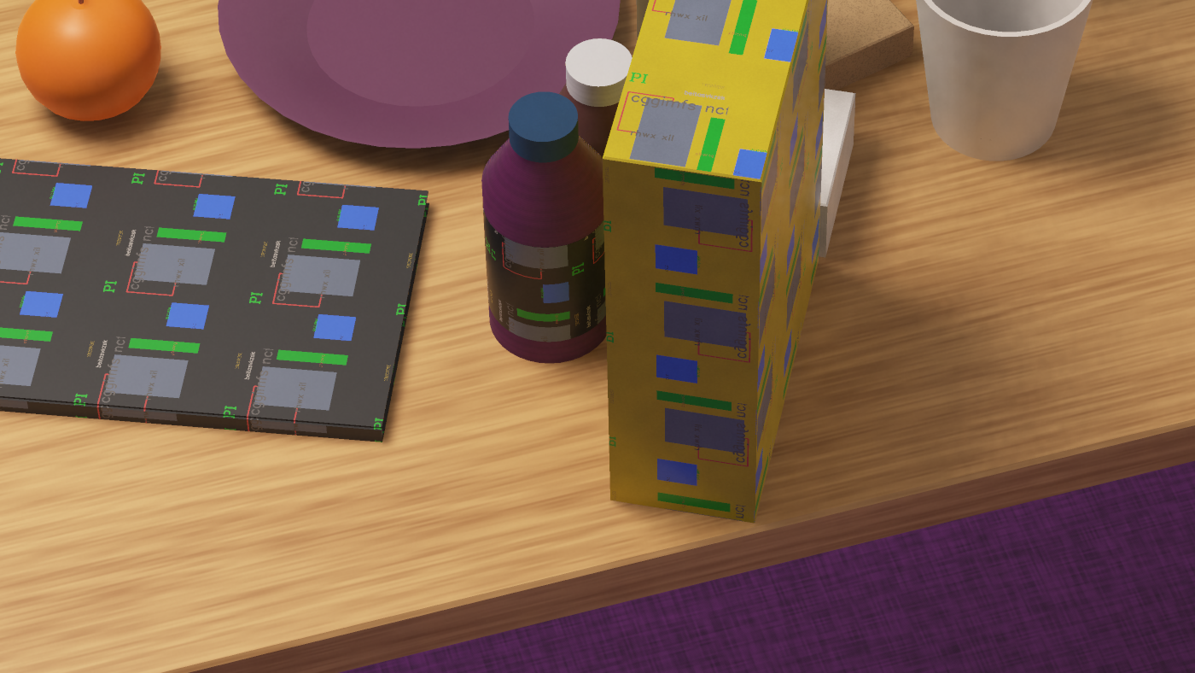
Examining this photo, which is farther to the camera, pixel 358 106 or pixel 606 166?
pixel 358 106

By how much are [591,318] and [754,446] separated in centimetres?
12.7

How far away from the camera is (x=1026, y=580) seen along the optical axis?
2.935 meters

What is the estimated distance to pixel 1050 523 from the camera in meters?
2.969

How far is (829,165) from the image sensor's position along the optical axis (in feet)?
6.124

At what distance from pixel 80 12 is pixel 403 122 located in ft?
0.522

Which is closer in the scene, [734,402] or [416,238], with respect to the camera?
[734,402]

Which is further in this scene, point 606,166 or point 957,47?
point 957,47

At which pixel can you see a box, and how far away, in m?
(710, 246), 1.647 m

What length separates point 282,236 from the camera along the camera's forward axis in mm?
1880

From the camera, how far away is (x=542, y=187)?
176.4 cm

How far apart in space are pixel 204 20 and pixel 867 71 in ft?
1.061

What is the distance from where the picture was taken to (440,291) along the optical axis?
1869 millimetres

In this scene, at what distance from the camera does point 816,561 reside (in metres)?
2.950

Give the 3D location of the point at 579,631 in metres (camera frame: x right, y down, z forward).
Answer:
(-0.013, 0.210, 2.912)

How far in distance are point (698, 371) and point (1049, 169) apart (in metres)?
0.281

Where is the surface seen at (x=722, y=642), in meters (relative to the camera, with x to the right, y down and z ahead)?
(0.089, 0.218, 2.904)

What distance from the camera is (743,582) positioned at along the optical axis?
2939 mm
